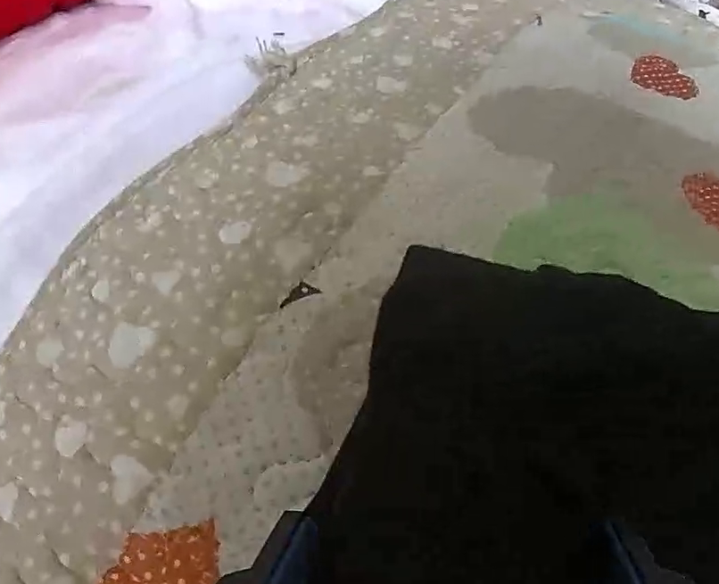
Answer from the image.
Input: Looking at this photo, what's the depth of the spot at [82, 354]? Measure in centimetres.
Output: roughly 17.3 centimetres
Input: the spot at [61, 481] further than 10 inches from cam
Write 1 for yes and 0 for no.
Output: 0
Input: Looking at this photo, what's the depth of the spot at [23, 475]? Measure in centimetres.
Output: roughly 14.6 centimetres
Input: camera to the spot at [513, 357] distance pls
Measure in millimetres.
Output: roughly 132 millimetres
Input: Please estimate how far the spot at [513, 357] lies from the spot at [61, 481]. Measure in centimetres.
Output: roughly 13.7 centimetres
